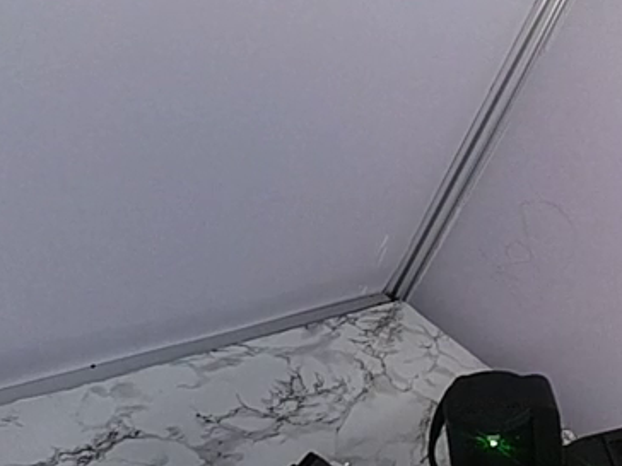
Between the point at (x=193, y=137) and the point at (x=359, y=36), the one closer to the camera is the point at (x=193, y=137).
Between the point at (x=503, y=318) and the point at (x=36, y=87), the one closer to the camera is the point at (x=36, y=87).
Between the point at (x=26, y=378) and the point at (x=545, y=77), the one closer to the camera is the point at (x=26, y=378).
